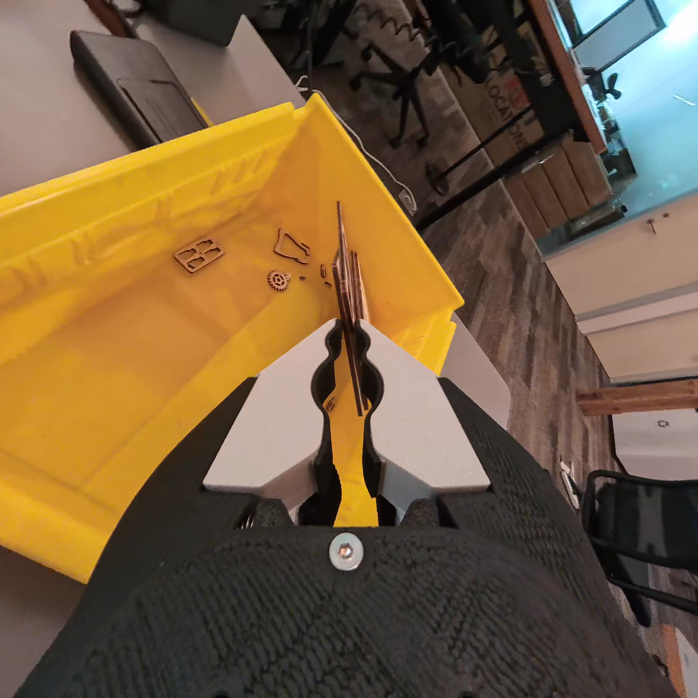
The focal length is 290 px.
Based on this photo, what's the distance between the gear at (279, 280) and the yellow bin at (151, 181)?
Approx. 13.8cm

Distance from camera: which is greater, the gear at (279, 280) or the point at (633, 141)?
The point at (633, 141)

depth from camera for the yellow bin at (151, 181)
Approx. 14.3cm

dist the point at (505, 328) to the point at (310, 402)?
Approx. 253.8cm

